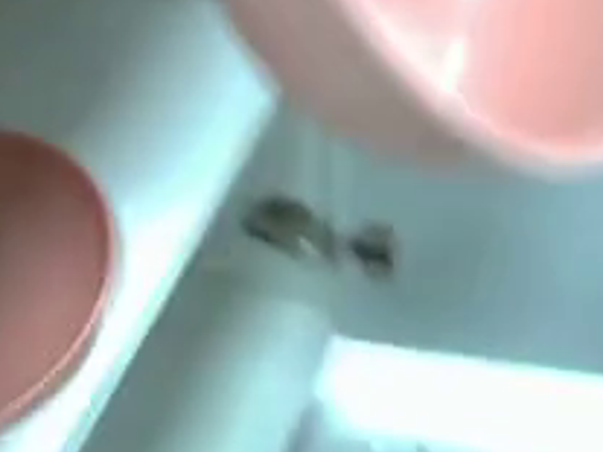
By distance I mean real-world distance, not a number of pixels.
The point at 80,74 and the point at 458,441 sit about 46.4 cm from each other.
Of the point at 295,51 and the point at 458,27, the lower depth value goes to the point at 295,51.
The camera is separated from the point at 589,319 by 65.4 cm.
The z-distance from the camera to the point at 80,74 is 49.9 cm.
